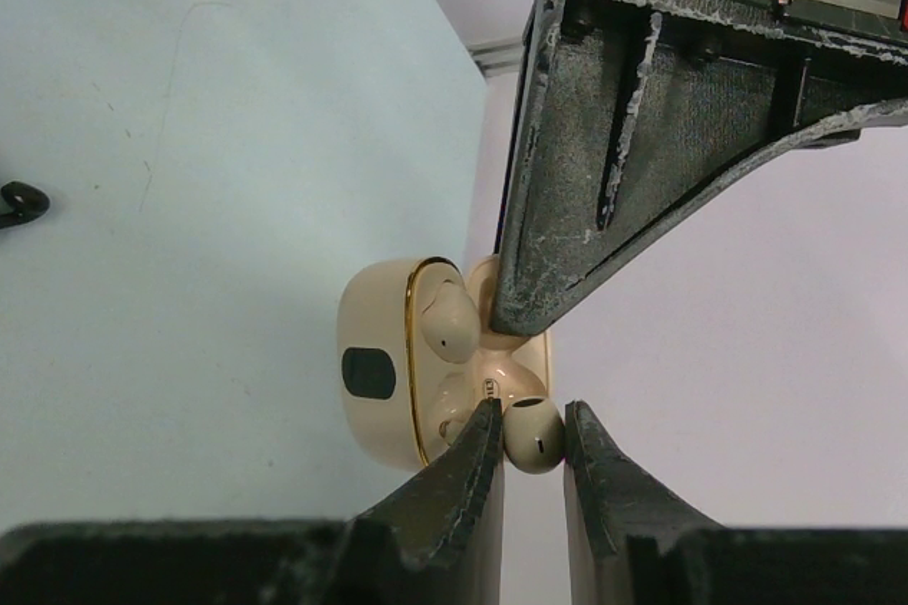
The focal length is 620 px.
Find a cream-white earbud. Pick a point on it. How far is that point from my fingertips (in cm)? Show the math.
Where the fingertips would meet: pixel (535, 413), depth ≈ 14.9 cm
Cream-white earbud: pixel (534, 429), depth ≈ 13.7 cm
Forward = object depth − fingertip depth = 13.7 − 14.9 = -1.2 cm
Right of the fingertips ≈ 0.0 cm
Down from the fingertips ≈ 0.2 cm
Straight-line distance = √(forward² + right² + down²) = √((-1.2)² + 0.0² + 0.2²) = 1.2 cm
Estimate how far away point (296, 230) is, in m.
0.47
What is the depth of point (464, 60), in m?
0.75
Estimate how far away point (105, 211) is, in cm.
33.5
